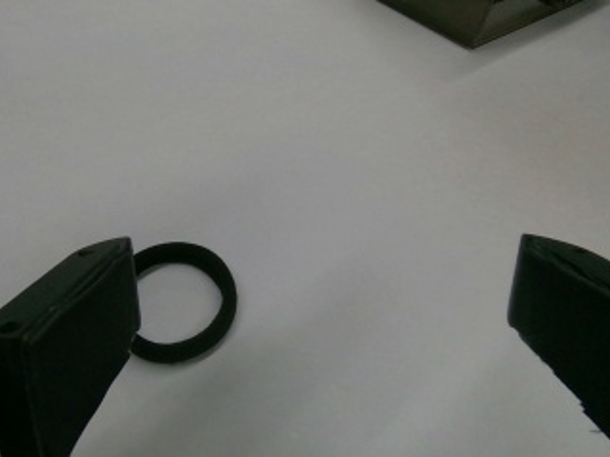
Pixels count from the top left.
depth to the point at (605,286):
7 cm
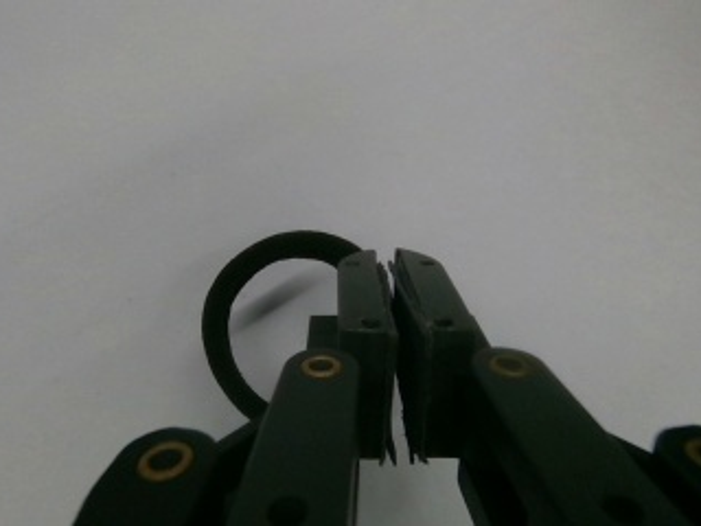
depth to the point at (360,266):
9 cm
